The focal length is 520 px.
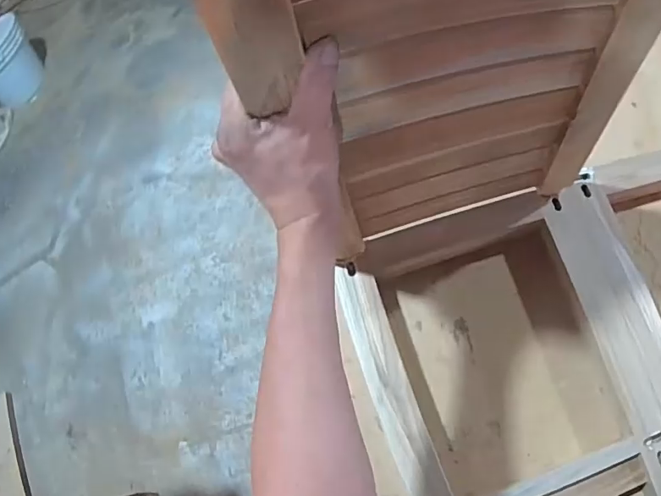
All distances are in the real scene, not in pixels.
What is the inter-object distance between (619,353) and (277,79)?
46.0 cm

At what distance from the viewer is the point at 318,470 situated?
316 mm

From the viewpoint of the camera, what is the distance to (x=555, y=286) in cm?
59.7

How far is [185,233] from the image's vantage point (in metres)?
1.71

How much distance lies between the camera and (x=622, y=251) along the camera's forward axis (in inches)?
21.55

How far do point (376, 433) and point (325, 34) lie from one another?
0.44 metres

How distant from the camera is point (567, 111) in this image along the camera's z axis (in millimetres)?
437

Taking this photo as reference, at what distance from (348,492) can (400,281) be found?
33.9 centimetres

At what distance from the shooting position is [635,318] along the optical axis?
0.51 meters

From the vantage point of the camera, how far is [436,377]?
1.915ft

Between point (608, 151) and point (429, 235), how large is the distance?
294mm

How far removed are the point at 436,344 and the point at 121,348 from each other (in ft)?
4.35

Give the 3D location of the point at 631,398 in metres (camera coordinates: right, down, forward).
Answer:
(0.325, 0.165, 0.485)

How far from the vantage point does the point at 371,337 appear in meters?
0.57

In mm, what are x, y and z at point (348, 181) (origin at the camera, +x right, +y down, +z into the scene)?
(15, -59, 472)

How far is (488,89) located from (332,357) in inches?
9.33

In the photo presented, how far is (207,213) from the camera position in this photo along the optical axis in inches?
68.73

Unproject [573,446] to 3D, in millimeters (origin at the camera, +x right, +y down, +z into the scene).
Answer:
(273, 231, 523)
